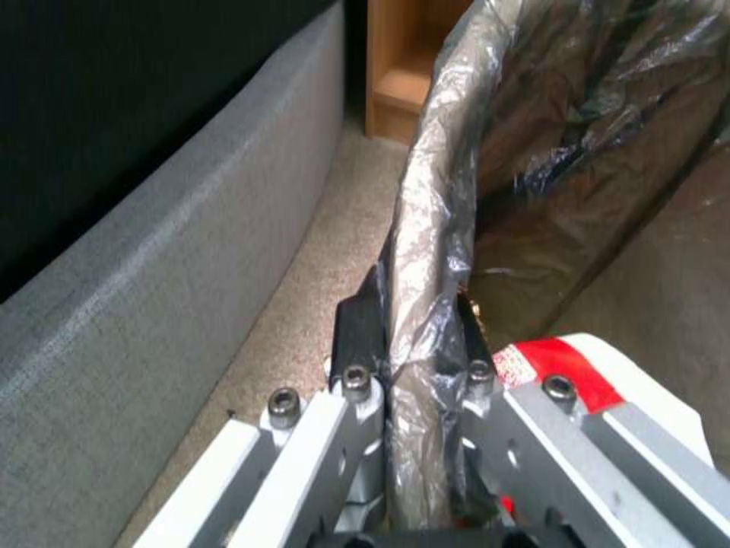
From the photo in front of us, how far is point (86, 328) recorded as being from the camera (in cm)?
27.7

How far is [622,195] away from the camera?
0.189 m

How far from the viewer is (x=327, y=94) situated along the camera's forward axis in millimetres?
573

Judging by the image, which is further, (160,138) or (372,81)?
(372,81)

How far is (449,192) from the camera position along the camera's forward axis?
0.115m

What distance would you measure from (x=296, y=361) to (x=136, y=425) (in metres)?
0.186

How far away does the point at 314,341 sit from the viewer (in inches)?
19.62

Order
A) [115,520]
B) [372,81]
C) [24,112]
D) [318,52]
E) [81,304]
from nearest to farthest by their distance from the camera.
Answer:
1. [24,112]
2. [81,304]
3. [115,520]
4. [318,52]
5. [372,81]

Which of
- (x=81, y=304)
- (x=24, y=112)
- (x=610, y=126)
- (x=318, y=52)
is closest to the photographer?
(x=610, y=126)

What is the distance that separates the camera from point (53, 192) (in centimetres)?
25.8

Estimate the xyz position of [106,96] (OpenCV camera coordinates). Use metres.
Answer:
(-0.187, -0.099, 0.268)

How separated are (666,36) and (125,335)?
1.250 feet

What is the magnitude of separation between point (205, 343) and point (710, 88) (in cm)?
43.3

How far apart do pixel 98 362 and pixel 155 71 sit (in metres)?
0.183

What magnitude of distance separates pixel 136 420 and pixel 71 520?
0.237 ft

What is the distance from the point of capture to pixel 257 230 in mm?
456

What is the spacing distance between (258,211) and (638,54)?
15.07 inches

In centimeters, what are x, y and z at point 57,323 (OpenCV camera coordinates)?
(-22.0, 2.5, 26.4)

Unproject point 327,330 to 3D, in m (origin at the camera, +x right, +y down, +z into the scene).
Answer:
(-0.050, 0.055, 0.510)

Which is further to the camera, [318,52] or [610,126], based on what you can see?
[318,52]

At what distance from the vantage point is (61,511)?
0.980 feet

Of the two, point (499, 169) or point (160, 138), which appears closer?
point (499, 169)

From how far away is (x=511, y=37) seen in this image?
0.394ft
